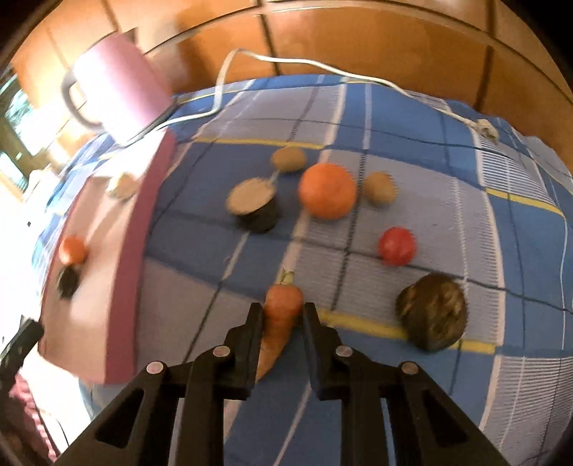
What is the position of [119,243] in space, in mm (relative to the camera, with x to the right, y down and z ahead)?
(-167, -7, 182)

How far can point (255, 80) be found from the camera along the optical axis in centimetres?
31.4

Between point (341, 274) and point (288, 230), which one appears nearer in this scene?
point (341, 274)

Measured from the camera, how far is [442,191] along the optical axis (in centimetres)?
15.1

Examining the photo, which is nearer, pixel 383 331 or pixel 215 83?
pixel 383 331

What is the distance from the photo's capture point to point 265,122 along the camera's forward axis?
0.771 feet

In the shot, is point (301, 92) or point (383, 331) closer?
point (383, 331)

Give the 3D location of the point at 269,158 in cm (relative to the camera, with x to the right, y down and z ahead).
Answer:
(-1.2, -8.9, 20.2)

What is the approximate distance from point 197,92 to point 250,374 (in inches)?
19.59

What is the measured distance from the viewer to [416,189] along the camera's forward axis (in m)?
0.157

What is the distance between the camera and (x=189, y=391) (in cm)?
5.1

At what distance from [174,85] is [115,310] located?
1.764 ft

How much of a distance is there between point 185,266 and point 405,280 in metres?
0.159

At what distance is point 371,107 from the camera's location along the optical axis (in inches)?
8.41

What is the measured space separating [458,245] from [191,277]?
20.6cm

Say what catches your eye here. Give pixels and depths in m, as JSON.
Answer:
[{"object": "red tomato", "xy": [396, 245], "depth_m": 0.121}, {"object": "raised pink wall", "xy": [129, 257], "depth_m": 0.150}, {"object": "dark round fruit", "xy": [431, 312], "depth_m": 0.093}, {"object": "blue checked tablecloth", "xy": [430, 151], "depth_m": 0.174}, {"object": "tapered orange carrot", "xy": [280, 315], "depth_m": 0.111}]

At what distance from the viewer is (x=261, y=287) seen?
0.142m

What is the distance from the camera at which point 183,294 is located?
0.148m
